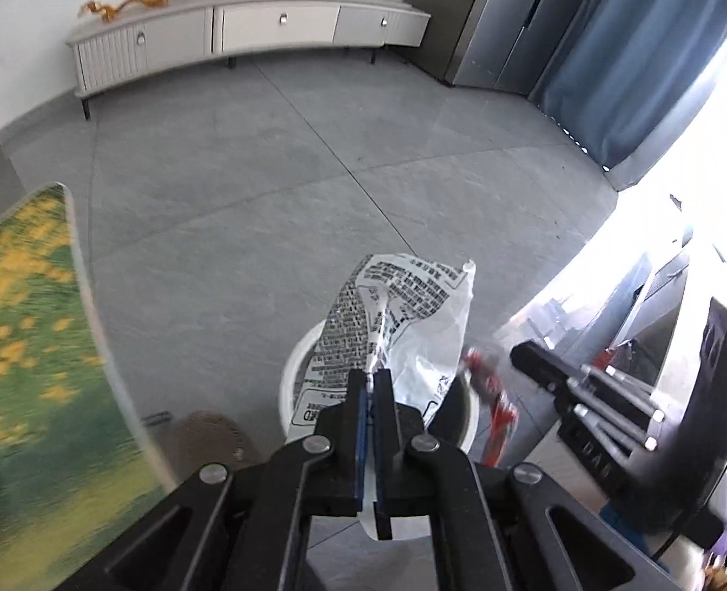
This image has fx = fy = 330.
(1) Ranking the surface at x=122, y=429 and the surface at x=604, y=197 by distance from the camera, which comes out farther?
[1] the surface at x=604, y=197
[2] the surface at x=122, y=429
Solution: 1
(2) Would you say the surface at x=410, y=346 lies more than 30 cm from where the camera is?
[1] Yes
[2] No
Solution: 2
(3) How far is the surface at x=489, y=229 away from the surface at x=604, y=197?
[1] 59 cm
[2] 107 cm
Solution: 2
